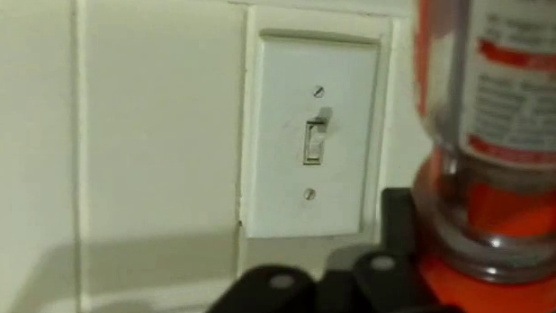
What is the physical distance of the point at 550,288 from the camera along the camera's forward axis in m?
0.14

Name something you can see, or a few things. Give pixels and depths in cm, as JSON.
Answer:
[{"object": "light switch plate", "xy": [313, 134], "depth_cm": 36.7}]

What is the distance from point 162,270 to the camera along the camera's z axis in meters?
0.37

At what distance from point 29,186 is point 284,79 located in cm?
13.5

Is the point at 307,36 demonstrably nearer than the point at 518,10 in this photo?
No

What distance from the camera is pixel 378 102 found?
37.1 centimetres

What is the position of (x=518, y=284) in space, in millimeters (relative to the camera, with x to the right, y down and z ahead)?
(51, 27, 133)

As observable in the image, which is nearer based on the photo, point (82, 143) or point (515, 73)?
point (515, 73)

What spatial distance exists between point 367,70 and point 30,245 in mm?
193

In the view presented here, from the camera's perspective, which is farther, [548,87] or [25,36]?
[25,36]

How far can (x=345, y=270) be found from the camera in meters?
0.13

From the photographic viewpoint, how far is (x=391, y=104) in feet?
1.22

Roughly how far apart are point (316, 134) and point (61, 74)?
0.427ft

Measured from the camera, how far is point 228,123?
1.163 feet

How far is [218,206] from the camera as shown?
14.40 inches

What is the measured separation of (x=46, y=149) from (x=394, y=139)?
0.598 feet

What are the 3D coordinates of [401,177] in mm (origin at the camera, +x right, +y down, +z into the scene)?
(74, 13, 388)

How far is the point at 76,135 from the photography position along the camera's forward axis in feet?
1.10
